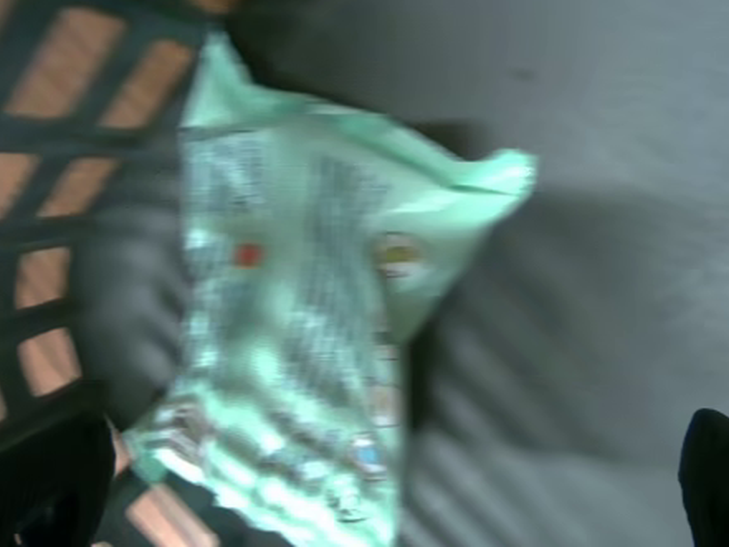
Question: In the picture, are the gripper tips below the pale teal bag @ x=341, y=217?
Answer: Yes.

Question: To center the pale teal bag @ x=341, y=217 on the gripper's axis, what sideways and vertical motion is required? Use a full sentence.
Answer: The sideways and vertical offset from the gripper's axis to the pale teal bag @ x=341, y=217 is 0.9 cm left and 2.9 cm up.

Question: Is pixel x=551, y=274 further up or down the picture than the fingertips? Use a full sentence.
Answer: In the picture, pixel x=551, y=274 appears further up.

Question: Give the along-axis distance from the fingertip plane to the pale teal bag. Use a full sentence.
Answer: The remaining forward travel before the fingers are even with the pale teal bag is 3.3 cm.

